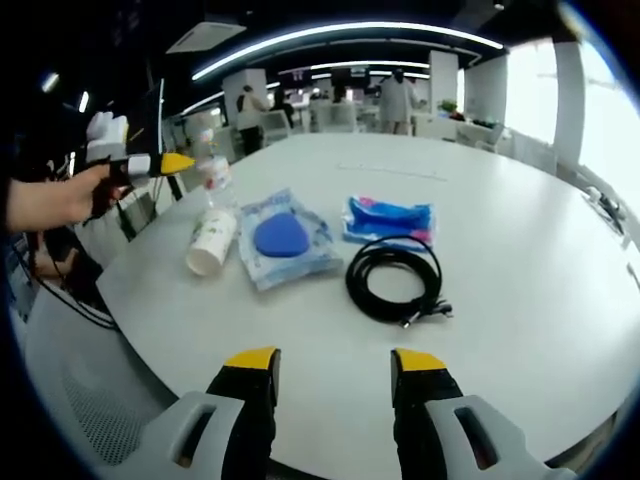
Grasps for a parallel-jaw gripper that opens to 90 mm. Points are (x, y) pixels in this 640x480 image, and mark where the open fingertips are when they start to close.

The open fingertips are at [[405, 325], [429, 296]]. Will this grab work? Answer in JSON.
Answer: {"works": false, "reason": "too_narrow"}

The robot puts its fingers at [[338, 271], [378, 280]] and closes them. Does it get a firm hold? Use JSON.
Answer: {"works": false, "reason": "blocked"}

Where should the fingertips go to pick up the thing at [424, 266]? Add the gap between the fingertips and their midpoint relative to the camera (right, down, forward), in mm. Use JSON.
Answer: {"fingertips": [[408, 276], [442, 267]], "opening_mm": 49, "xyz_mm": [113, 27, 230]}

